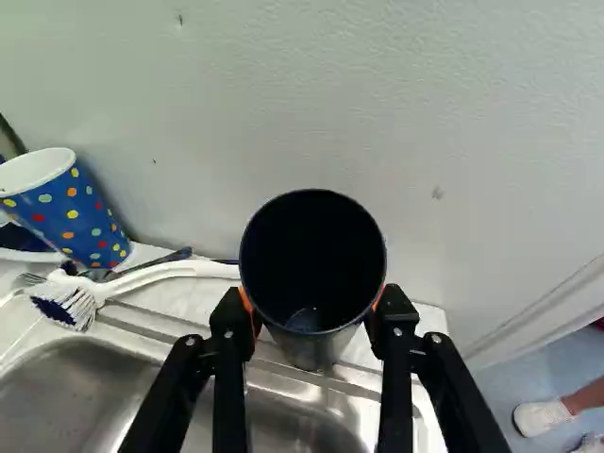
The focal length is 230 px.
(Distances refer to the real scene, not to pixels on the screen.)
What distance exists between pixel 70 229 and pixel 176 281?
0.125 m

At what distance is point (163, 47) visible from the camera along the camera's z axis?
0.159 metres

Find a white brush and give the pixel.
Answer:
[71, 304]

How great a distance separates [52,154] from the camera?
0.244 m

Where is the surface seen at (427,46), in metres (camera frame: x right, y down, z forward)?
(0.067, -0.107, 0.125)

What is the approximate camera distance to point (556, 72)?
11.7 centimetres

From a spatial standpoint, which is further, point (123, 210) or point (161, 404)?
point (123, 210)

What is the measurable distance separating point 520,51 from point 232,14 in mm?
167

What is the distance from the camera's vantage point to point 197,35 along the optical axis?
14.8 cm

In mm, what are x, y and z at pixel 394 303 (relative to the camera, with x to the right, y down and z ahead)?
(47, 39, 128)

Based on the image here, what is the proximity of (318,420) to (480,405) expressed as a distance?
0.176 metres

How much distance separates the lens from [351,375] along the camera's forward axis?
0.235 meters

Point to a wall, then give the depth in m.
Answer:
[377, 105], 0.152 m

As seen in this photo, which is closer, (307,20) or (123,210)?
(307,20)

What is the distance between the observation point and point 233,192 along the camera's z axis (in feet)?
0.788

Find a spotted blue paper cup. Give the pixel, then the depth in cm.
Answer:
[80,212], 24.9 cm

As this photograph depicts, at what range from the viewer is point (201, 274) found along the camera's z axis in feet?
0.975

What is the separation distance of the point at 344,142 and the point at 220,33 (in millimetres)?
108

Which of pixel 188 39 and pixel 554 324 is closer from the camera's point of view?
pixel 188 39

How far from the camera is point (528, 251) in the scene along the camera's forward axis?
20.2 cm
